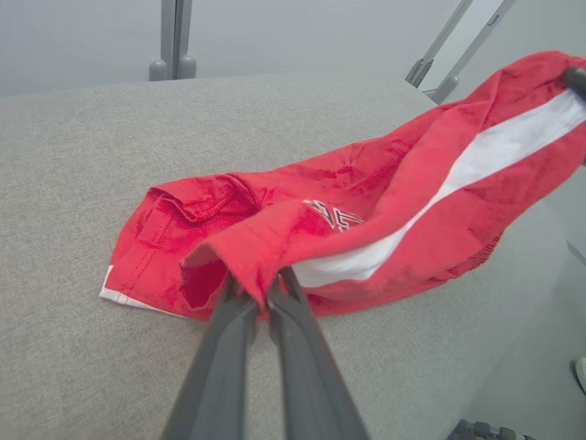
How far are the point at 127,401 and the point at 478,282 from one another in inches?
14.39

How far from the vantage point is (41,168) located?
0.239m

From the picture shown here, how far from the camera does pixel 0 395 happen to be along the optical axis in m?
0.151

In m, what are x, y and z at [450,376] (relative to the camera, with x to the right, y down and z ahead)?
(0.142, 0.141, 0.283)

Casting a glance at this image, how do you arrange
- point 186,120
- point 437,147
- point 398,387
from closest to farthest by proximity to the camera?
point 437,147 < point 398,387 < point 186,120

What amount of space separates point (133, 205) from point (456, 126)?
24.2cm

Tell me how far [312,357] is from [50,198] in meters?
0.260

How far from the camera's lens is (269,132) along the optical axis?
0.374 metres

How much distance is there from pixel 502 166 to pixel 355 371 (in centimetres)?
18.1

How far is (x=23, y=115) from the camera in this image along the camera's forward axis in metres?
0.273

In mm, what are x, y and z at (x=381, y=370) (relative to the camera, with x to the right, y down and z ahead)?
(72, 123, 255)

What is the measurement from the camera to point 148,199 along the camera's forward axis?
24.3 cm

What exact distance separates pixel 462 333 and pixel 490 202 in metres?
0.172

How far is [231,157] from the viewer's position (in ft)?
1.053

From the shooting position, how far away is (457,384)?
28.2cm

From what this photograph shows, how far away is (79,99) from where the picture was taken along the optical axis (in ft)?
1.021

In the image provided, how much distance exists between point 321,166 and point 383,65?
1023 millimetres

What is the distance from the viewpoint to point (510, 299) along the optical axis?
14.87 inches

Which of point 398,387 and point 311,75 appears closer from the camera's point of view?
point 398,387

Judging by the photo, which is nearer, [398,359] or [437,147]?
[437,147]

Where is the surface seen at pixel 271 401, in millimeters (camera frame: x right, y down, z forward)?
(-14, 125, 208)

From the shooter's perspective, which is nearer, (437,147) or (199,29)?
(437,147)

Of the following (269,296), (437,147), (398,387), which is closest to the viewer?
(269,296)
